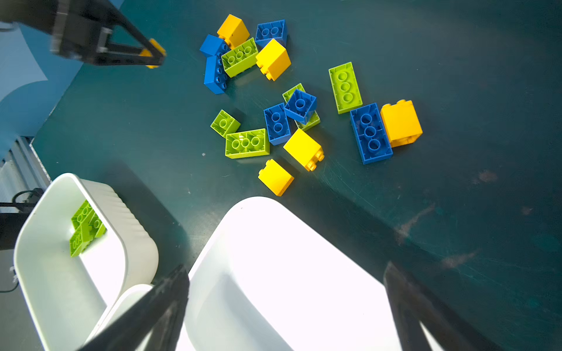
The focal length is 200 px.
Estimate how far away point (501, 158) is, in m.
0.210
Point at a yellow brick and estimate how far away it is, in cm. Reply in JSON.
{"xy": [301, 145], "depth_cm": 25.0}
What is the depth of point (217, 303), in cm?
24.4
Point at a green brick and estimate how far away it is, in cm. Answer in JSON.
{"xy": [342, 73], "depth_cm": 27.5}
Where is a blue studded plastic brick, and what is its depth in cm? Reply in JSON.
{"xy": [276, 118], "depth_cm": 28.8}
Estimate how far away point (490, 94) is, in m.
0.227
